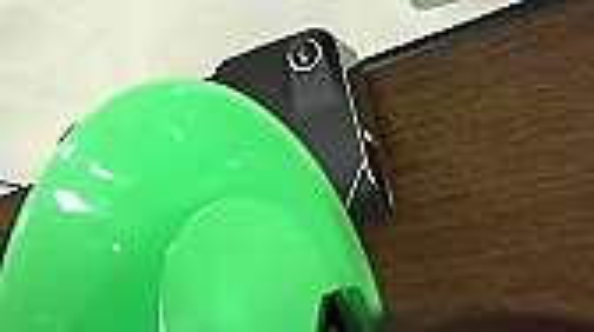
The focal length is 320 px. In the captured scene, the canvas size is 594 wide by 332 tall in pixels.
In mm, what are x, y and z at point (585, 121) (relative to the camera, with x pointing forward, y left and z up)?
(618, -560, 86)

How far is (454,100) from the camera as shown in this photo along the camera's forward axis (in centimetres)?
70.5

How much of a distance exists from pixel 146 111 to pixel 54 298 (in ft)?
0.370

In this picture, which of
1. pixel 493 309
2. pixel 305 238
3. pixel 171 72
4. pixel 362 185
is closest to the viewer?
pixel 305 238

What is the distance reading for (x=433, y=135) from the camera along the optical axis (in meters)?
0.712

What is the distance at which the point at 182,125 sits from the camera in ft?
0.566

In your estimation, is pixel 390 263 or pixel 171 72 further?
pixel 171 72

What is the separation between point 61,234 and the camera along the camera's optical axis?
17.7cm

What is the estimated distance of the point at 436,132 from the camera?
2.329ft

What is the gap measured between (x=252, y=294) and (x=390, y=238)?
0.632 m

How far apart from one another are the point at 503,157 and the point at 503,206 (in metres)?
0.105

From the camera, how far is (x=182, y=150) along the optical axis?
179mm

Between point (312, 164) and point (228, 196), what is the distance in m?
0.071

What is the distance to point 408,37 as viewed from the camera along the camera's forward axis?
2.619 ft

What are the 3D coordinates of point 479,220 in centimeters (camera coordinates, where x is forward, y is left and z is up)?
(67.7, -38.7, -11.7)

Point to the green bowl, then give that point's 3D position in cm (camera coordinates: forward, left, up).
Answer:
(178, 220), at (19.2, 7.1, -3.3)

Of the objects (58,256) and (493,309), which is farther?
(493,309)

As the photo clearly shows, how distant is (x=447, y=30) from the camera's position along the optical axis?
0.791 meters
